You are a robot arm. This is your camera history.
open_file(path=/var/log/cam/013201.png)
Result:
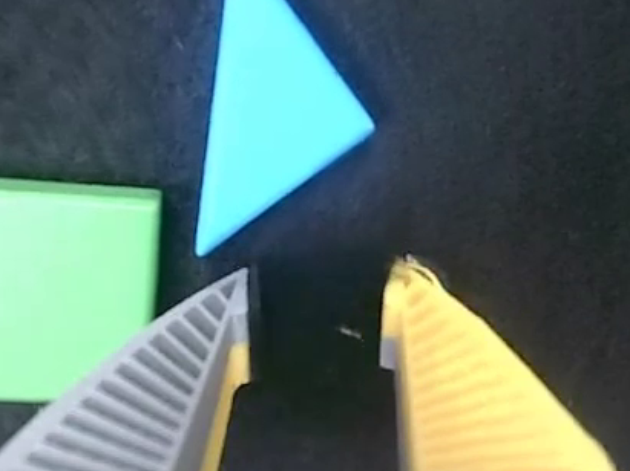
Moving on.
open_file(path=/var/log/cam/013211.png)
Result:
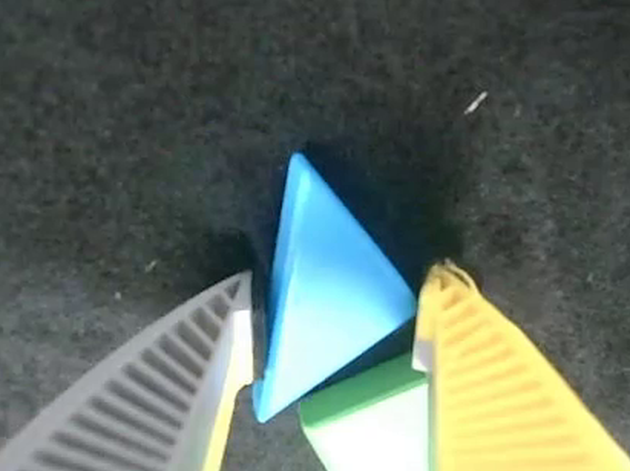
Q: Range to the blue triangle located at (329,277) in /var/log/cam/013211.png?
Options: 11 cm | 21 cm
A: 11 cm
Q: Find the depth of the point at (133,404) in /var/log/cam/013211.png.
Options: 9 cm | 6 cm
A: 9 cm
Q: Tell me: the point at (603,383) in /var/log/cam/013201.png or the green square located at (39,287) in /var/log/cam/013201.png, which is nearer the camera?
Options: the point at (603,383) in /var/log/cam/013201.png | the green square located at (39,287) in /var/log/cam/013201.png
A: the green square located at (39,287) in /var/log/cam/013201.png
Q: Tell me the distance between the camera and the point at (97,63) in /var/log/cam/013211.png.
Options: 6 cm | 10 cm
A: 10 cm
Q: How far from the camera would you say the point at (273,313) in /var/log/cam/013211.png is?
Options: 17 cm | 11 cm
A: 11 cm
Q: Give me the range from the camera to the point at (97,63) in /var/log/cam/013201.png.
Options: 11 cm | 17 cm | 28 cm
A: 11 cm
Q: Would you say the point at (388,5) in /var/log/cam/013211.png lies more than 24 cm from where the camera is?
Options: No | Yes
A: No
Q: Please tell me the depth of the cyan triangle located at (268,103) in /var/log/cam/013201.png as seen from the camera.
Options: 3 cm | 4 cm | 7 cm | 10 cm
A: 10 cm
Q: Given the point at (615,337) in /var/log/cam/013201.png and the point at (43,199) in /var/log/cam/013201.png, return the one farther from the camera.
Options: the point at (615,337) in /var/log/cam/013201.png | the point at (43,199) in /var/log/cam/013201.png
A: the point at (615,337) in /var/log/cam/013201.png
